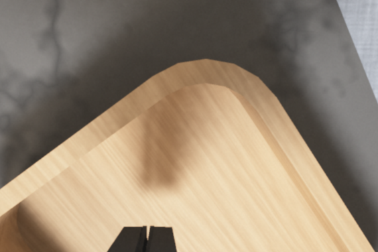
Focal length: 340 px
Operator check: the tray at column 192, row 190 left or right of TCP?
Right
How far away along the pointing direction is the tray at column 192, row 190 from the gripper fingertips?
Around 0.027 m
